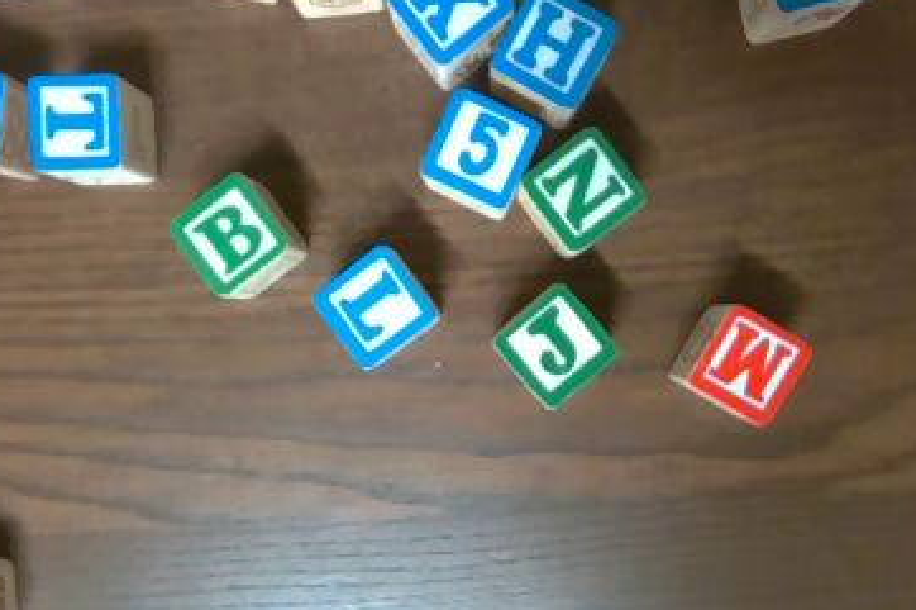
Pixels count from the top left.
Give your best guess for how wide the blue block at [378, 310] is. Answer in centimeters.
3.1
